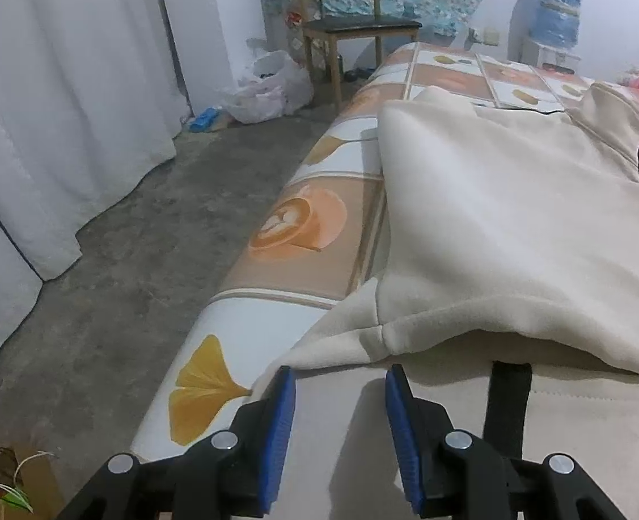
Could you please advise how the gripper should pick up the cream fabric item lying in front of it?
Please pinch a raised fold of the fabric gently and lift it slowly so that it doesn't snag or slip.
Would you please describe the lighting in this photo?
The scene is evenly lit with soft light, and there are no harsh shadows.
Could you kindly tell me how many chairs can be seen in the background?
There is one chair visible in the background.
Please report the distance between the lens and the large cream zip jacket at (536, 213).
16.2 cm.
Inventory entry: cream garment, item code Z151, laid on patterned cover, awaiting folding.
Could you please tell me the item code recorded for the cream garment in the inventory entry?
The item code recorded for the cream garment is Z151.
